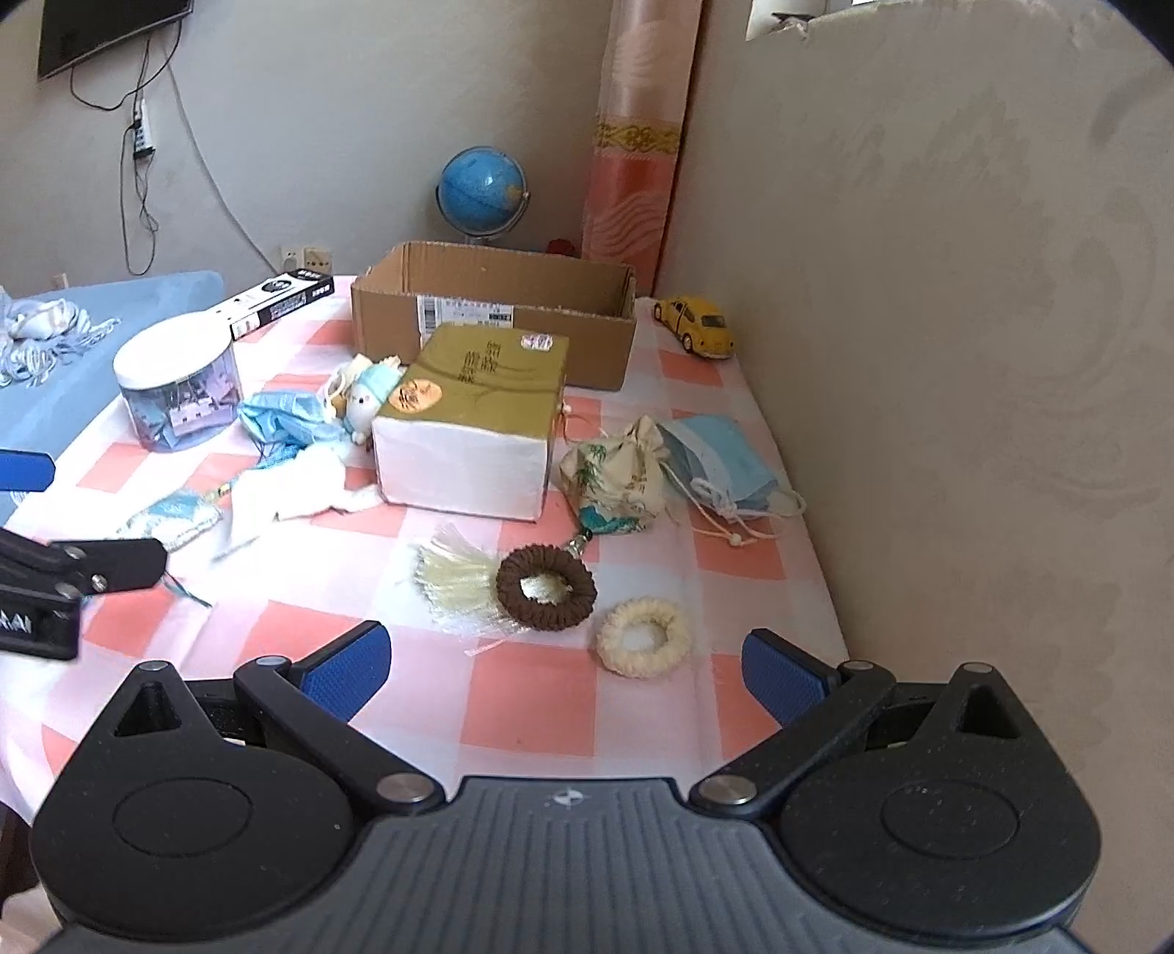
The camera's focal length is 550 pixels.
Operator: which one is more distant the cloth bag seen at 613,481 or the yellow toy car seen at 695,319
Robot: The yellow toy car.
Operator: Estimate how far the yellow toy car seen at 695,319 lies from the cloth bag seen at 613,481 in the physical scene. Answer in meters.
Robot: approx 0.276 meters
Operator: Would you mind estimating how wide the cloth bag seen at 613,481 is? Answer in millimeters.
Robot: Around 57 millimeters across.
